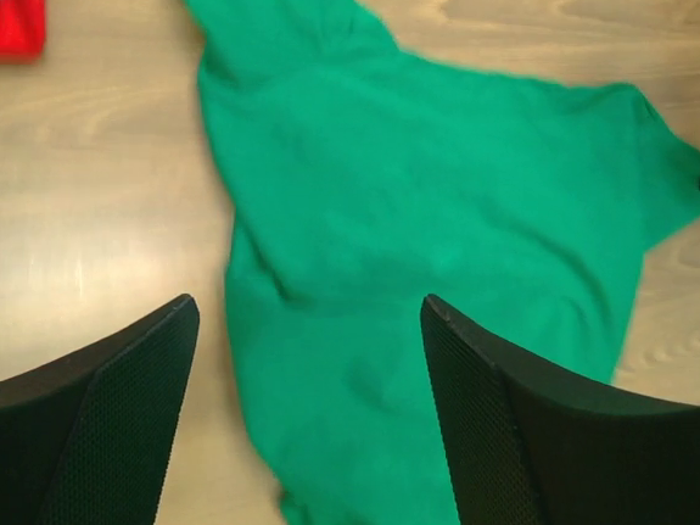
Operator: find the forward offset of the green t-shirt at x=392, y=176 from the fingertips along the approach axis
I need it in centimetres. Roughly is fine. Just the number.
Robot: 15
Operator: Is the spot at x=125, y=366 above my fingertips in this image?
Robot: no
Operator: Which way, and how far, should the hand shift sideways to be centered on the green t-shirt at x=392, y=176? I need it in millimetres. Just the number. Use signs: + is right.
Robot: +49
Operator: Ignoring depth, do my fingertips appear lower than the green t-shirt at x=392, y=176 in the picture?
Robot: yes
